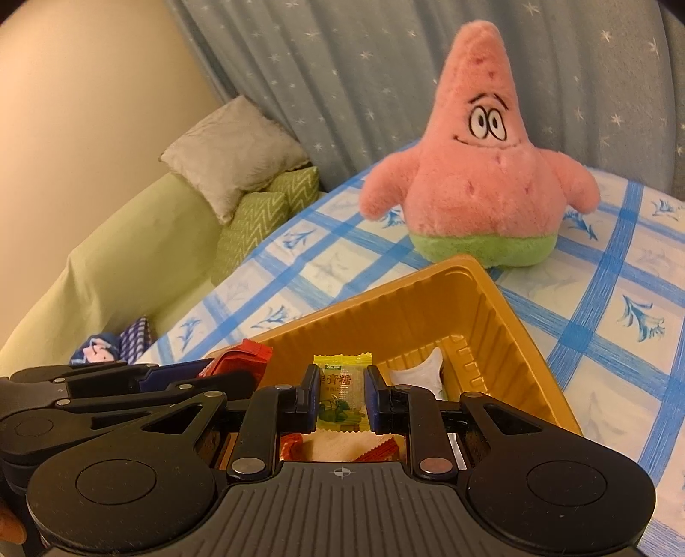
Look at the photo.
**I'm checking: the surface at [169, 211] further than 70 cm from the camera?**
Yes

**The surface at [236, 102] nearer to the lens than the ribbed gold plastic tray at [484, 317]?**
No

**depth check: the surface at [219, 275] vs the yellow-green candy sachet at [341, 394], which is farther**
That would be the surface at [219, 275].

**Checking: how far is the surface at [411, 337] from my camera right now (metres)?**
It's 0.279 m away.

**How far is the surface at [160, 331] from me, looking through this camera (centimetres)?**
Looks like 110.8 cm.

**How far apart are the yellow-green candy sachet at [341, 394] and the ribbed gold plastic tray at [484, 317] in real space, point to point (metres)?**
Just about 0.144 m.

